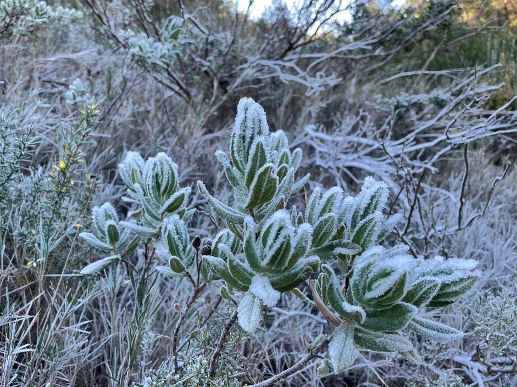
- What depth would a depth sensor at the camera report for the rosette of leaves at pixel (391, 302) in cm? Reply in plain English.
- Depth: 38.6 cm.
- width of the plant stem at pixel (185, 312) in cm? Reply in plain English.
- Probably around 0.4 cm.
- what is distance of the thin twig at pixel (283, 373) to the camera
Report lengths in cm. Reply in plain English.
- Depth: 45.0 cm.
- Ignore everything else; how wide is the brown twig at pixel (221, 343) in cm? Reply in plain English.
- I'd estimate 0.5 cm.
- Quick check: the rosette of leaves at pixel (391, 302) wider than 20 cm?
- No
- Give the depth of the frosted leaf at pixel (246, 131) relative to the camera. Report lengths in cm. Reply in plain English.
- The depth is 44.5 cm.
